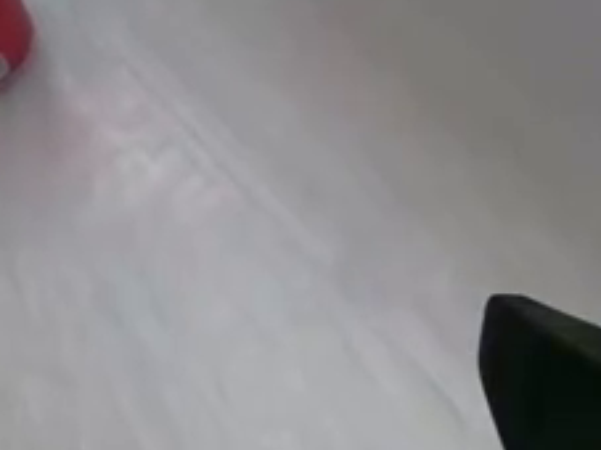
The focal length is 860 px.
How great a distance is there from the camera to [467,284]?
0.321m

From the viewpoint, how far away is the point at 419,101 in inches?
14.21

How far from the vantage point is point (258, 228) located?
336 mm

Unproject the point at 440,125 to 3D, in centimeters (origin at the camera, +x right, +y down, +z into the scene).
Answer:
(5.3, -3.9, 35.5)

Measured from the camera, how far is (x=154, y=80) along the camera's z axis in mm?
375

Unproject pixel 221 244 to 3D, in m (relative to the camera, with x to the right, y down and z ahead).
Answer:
(-0.031, 0.008, 0.333)

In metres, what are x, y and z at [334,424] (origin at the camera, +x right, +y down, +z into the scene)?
(0.010, 0.066, 0.298)

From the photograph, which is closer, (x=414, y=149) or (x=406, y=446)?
(x=406, y=446)

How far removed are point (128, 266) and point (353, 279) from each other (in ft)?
0.278

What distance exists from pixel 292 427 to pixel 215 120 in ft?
0.437

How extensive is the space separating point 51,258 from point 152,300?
4.7 centimetres

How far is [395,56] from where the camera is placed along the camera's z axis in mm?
372

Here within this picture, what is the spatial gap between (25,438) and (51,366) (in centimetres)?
2.8

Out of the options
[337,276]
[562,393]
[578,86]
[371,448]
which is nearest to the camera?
[562,393]

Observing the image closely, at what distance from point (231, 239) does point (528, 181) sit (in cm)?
11.1

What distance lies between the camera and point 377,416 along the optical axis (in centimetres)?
29.9

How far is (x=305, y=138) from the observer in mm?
356

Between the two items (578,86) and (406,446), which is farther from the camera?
(578,86)

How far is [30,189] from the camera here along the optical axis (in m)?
0.351

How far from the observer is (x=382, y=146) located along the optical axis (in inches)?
13.83

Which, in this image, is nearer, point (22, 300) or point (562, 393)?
point (562, 393)

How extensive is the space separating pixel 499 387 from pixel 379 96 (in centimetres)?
26.1

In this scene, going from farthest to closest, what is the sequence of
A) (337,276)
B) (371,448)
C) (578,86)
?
(578,86) > (337,276) > (371,448)
